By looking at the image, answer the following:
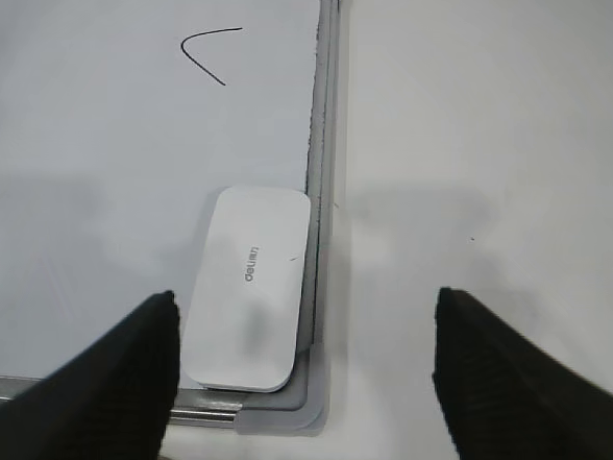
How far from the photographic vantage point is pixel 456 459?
0.286 metres

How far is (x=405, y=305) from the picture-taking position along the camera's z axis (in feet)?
1.095

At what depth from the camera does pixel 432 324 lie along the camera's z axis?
0.327 metres

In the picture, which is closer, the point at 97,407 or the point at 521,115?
the point at 97,407

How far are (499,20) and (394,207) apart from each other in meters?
0.259

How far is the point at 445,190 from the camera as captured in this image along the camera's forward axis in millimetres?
385

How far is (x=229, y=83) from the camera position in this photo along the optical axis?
43.6cm

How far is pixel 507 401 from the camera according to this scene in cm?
8.5

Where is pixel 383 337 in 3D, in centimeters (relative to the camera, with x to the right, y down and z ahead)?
(4.8, 6.7, 32.2)

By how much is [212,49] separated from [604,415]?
0.451 metres

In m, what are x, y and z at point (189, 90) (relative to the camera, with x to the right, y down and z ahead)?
(-0.099, -0.118, 0.432)

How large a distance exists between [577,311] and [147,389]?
0.310 metres

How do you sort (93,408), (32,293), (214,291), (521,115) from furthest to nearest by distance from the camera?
(521,115)
(32,293)
(214,291)
(93,408)

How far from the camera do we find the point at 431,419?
29.7cm

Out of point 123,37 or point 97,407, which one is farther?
point 123,37

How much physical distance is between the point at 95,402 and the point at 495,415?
6.5 centimetres

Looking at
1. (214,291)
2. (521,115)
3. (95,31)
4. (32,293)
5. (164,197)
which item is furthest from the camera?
(95,31)

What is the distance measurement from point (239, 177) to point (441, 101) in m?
0.190

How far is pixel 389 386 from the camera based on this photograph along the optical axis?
306 mm

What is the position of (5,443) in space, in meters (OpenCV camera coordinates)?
(-0.037, 0.027, 0.065)

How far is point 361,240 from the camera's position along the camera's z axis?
0.359m

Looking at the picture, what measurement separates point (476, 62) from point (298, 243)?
0.914 ft

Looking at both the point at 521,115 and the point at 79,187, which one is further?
the point at 521,115
